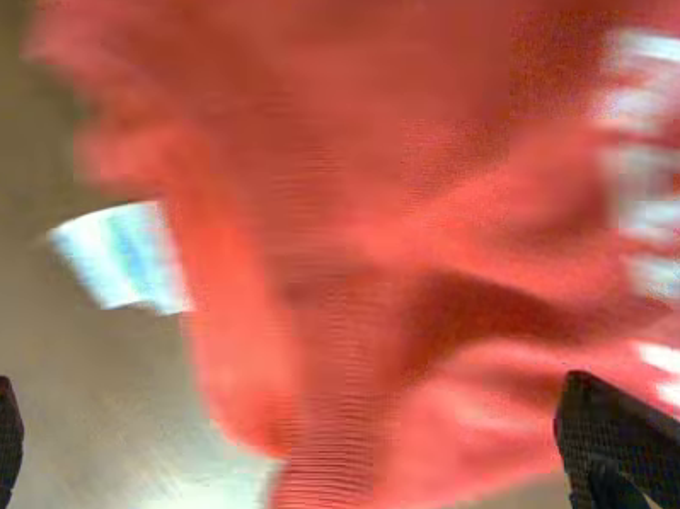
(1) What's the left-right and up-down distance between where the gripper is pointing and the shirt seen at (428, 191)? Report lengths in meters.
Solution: 0.038 to the right, 0.010 up
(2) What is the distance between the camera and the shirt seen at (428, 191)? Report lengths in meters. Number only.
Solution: 0.152
